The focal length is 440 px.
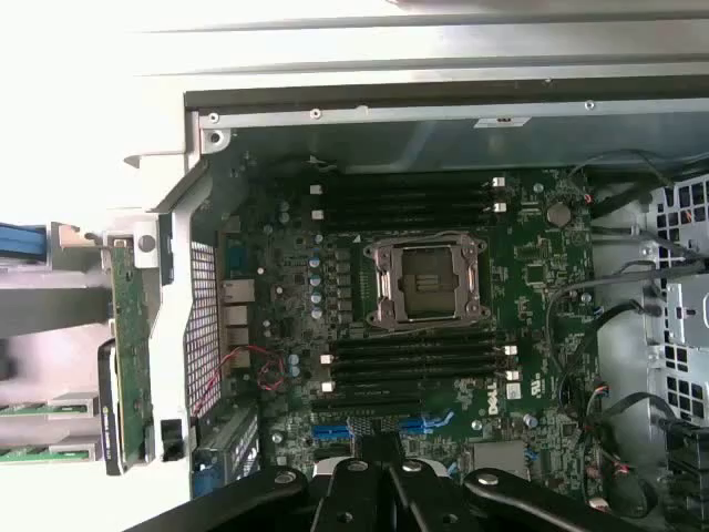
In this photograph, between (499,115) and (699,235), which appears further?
(699,235)

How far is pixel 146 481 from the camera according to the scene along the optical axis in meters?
0.369

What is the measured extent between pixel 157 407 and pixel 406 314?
20.2 centimetres

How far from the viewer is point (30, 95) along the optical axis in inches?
14.86

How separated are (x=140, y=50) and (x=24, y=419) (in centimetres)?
33.2

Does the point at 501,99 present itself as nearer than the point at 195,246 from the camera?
Yes

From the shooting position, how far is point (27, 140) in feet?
1.233

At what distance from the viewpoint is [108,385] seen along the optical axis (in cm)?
29.3

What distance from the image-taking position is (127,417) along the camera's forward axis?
0.987 ft

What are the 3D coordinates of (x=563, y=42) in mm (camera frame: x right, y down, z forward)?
(189, -206, 388)

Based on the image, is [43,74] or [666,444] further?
[43,74]

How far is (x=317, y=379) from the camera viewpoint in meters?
0.358

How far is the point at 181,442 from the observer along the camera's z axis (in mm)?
208

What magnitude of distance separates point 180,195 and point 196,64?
221mm

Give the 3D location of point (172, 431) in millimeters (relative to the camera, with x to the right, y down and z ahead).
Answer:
(-87, 77, 208)

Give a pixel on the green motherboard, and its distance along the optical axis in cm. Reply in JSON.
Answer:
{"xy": [532, 288], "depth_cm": 36.5}

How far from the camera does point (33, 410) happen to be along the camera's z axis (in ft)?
1.140

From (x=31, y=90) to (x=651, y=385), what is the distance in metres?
0.605
